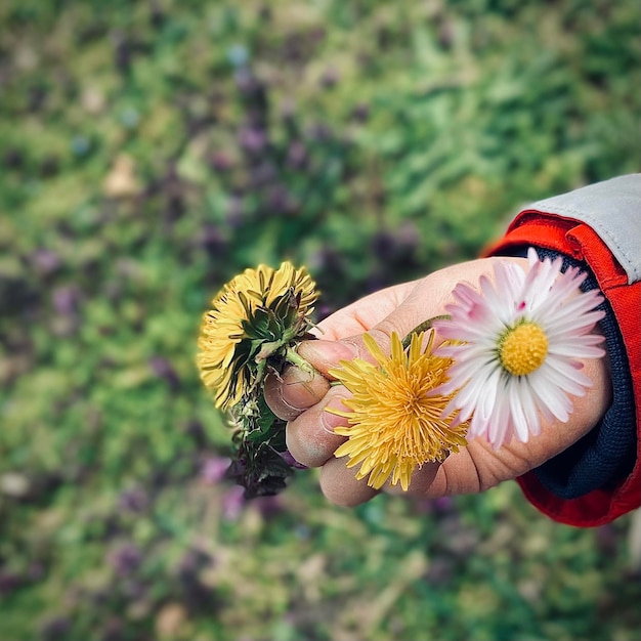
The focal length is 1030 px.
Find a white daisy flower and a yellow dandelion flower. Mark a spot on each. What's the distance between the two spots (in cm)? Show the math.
White daisy flower: pixel (518, 349), depth ≈ 21.7 cm
Yellow dandelion flower: pixel (395, 413), depth ≈ 23.0 cm
Offset in the image plane ≈ 2.9 cm
Depth offset = 23.0 - 21.7 = 1.3 cm
Total distance = sqrt(offset in the image plane^2 + depth offset^2) = sqrt(2.9^2 + 1.3^2) = 3.2 cm
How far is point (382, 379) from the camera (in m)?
0.230
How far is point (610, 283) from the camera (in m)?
0.265
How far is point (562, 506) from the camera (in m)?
0.313
